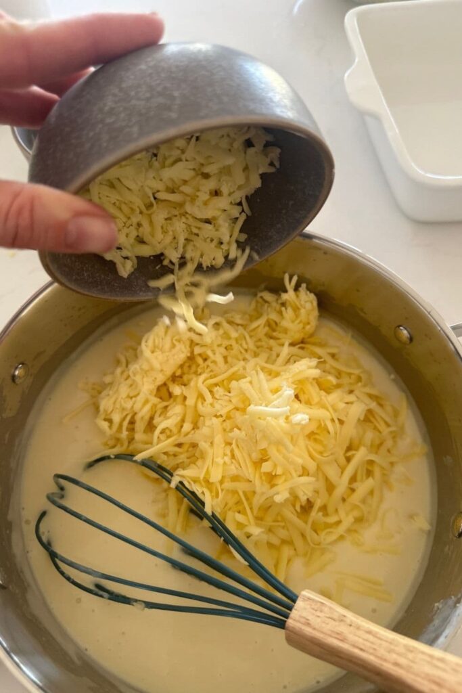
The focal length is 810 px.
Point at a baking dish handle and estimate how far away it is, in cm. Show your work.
Location: (364, 88)
Edge pixels: (356, 57), (373, 115)
Size in the image = √((373 − 356)² + (115 − 57)²) = 60 px
Actual size ≈ 3.5 cm
Depth = focal length × actual size ÷ size in the image = 810 × 3.5 ÷ 60 = 47.2 cm
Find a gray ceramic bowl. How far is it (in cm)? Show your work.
Location: (166, 114)
Edge pixels: (31, 162), (316, 128)
Size in the image = √((316 − 31)² + (162 − 128)²) = 287 px
Actual size ≈ 11.0 cm
Depth = focal length × actual size ÷ size in the image = 810 × 11.0 ÷ 287 = 31.0 cm
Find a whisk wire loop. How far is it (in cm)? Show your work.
Location: (216, 524)
Edge pixels: (48, 499), (291, 610)
Size in the image = √((291 − 48)² + (610 − 499)²) = 267 px
Actual size ≈ 13.0 cm
Depth = focal length × actual size ÷ size in the image = 810 × 13.0 ÷ 267 = 39.4 cm
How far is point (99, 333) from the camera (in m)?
0.499
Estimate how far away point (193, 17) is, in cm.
61.0
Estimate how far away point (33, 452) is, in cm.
46.5
